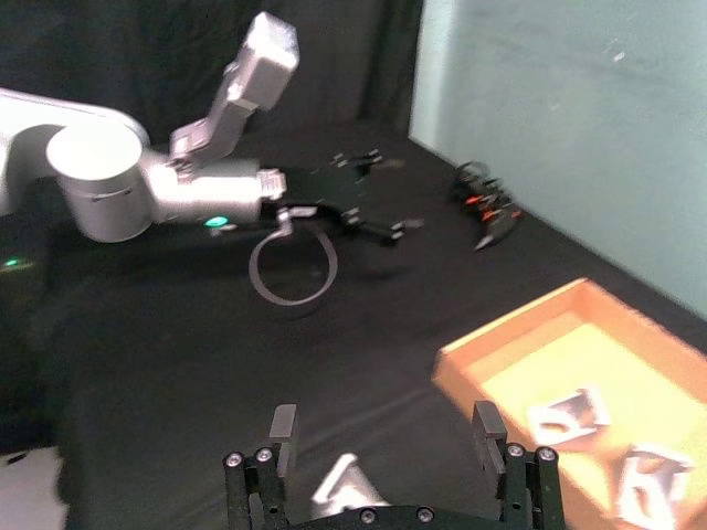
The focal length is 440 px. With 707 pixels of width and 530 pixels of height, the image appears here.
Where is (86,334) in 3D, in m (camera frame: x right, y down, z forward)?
(-0.238, 0.061, 0.385)

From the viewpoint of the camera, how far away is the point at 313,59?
2.733 feet

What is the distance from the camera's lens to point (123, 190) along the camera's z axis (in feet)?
1.04

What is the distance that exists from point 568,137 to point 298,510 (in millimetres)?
836

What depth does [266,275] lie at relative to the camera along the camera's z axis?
0.47m

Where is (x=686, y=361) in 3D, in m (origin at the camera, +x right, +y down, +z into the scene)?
(0.299, 0.086, 0.386)

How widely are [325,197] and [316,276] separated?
0.12 m

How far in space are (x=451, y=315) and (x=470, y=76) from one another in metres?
0.78

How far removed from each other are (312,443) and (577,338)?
0.29 m

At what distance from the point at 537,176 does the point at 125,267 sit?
32.35 inches

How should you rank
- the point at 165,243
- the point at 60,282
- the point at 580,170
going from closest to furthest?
the point at 60,282
the point at 165,243
the point at 580,170

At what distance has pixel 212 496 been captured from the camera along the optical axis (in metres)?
0.29

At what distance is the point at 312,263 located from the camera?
1.619 feet

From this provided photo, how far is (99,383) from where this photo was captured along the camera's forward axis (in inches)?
13.71

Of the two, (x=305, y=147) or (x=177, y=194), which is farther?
(x=305, y=147)

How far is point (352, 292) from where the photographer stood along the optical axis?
463 millimetres

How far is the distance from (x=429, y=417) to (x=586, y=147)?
0.70 metres

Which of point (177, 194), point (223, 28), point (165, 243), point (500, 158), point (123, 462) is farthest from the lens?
point (500, 158)

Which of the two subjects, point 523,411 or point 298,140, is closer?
point 523,411

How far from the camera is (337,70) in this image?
860mm

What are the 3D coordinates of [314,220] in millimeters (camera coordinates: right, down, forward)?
(-35, -41, 394)

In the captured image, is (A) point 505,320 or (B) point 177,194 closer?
(B) point 177,194

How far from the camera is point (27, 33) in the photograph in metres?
0.62
